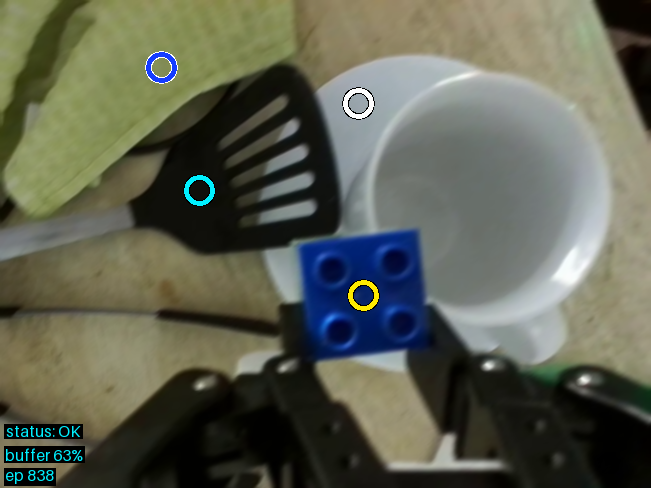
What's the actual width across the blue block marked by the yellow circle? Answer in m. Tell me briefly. I'd say 0.033 m.
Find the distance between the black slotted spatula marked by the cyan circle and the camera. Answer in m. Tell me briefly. The camera is 0.305 m from the black slotted spatula marked by the cyan circle.
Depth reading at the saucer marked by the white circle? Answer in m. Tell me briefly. It's about 0.307 m away.
